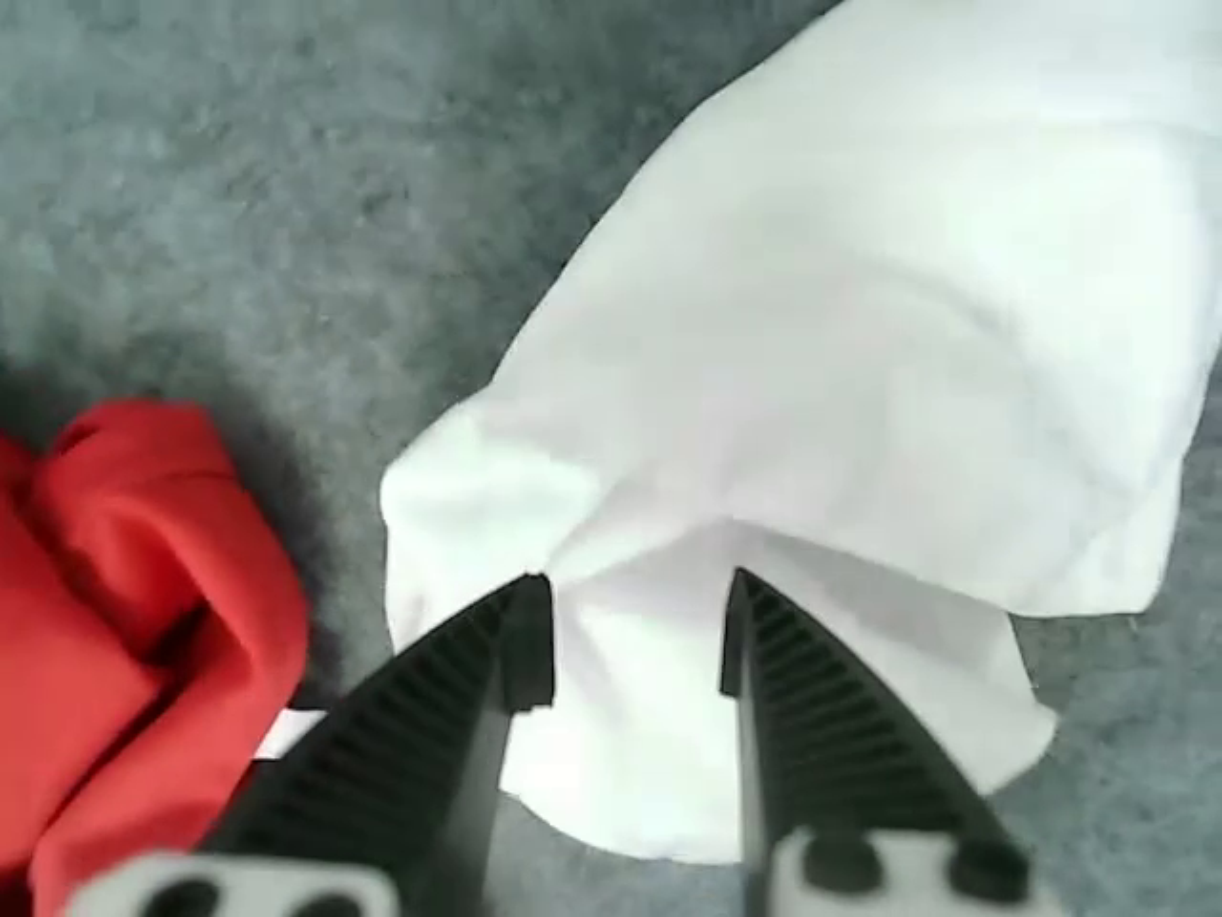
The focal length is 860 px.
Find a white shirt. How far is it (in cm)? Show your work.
Location: (860, 325)
Opposite edges: (422, 431), (1192, 431)
Apparent size = 1192 − 422 = 770 px
Physical size ≈ 16.7 cm
Depth = focal length × physical size ÷ apparent size = 860 × 16.7 ÷ 770 = 18.7 cm
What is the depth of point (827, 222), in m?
0.183
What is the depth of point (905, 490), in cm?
18.9
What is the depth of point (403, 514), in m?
0.196
